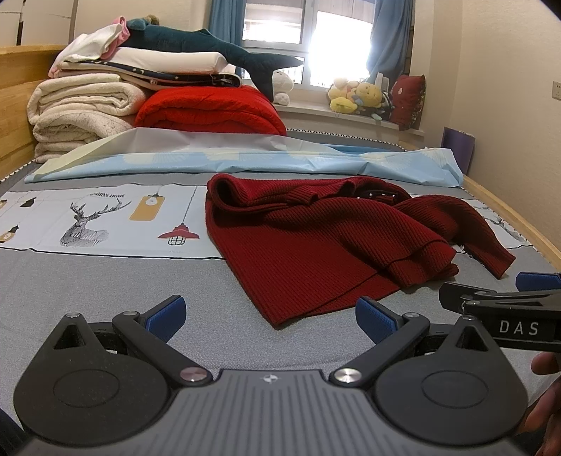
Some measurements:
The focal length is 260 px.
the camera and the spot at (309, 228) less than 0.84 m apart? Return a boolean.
true

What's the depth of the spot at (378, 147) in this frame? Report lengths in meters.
The spot at (378, 147) is at a depth of 1.413 m.

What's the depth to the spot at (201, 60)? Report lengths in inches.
In this image, the depth of the spot at (201, 60) is roughly 33.1 in.

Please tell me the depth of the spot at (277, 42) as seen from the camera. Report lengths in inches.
The depth of the spot at (277, 42) is 74.1 in.

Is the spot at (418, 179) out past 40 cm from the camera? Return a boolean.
true

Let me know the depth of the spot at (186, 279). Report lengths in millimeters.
The spot at (186, 279) sits 414 mm from the camera.

